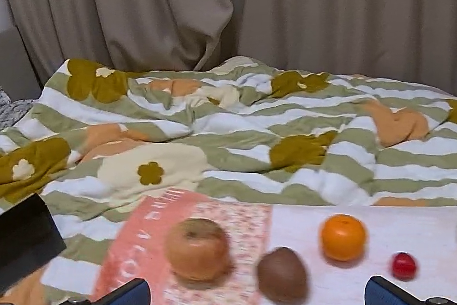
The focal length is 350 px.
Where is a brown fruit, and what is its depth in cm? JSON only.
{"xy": [280, 270], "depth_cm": 35.3}
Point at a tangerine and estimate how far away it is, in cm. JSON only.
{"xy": [341, 232], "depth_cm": 38.4}
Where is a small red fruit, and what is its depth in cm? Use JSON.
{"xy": [403, 264], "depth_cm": 36.8}
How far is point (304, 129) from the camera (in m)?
0.981
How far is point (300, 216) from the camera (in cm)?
46.4
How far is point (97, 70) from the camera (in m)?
1.056
